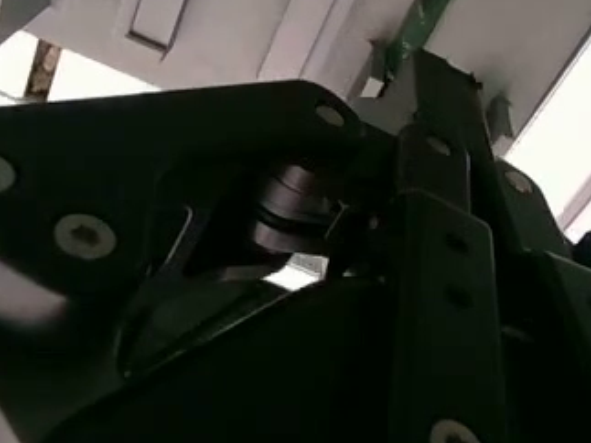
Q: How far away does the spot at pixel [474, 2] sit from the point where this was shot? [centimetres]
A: About 22.0 centimetres from the camera.
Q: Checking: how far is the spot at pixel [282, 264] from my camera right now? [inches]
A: It's about 4.5 inches away.
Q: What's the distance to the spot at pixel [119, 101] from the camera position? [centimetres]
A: It's about 9.6 centimetres away.
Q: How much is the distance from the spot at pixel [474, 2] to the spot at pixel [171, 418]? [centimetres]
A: Best guess: 18.7 centimetres.
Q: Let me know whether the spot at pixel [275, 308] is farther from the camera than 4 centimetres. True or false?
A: True
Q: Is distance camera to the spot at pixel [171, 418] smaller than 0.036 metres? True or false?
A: False
